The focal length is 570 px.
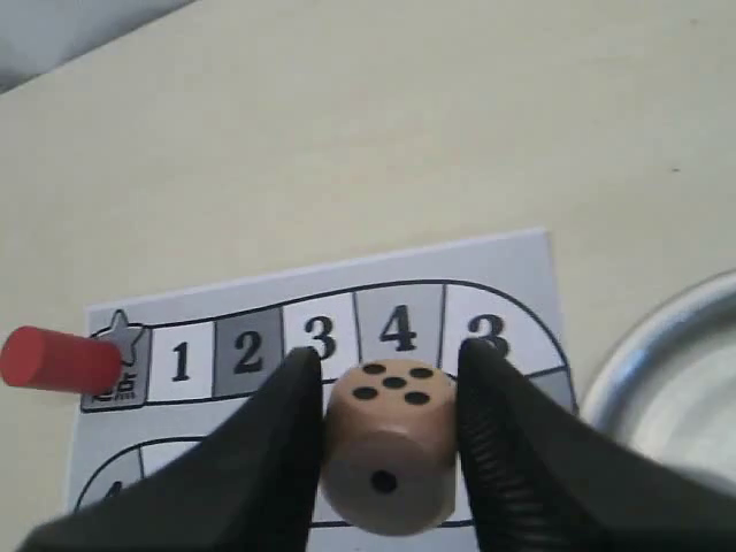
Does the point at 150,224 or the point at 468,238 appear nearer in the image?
the point at 468,238

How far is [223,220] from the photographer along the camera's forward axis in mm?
356

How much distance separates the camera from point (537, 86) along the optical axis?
0.299 m

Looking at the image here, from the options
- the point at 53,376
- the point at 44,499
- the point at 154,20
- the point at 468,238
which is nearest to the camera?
the point at 468,238

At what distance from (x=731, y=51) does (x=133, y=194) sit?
0.359m

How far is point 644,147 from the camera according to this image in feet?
0.879

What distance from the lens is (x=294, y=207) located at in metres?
0.337

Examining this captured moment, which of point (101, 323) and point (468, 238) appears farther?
point (101, 323)

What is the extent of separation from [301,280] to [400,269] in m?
0.059

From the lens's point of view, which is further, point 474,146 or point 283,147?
point 283,147

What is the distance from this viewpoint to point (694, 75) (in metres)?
0.269

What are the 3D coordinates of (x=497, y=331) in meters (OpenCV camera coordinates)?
(0.062, 0.037, 0.269)

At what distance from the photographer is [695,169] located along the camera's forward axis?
257 millimetres

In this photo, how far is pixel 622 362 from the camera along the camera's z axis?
206 millimetres

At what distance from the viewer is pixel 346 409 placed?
88mm

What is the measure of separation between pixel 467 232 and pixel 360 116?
0.336 ft

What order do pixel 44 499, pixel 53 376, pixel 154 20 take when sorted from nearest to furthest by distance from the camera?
pixel 53 376 < pixel 44 499 < pixel 154 20

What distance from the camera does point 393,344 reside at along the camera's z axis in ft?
0.942

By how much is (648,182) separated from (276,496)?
0.250 meters

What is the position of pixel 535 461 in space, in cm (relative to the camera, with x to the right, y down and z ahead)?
(2.1, 2.6, 7.2)

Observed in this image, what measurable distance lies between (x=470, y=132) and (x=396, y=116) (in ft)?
0.154

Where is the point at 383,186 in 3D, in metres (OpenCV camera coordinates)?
(0.009, -0.037, 0.317)

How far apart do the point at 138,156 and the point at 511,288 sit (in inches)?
10.99
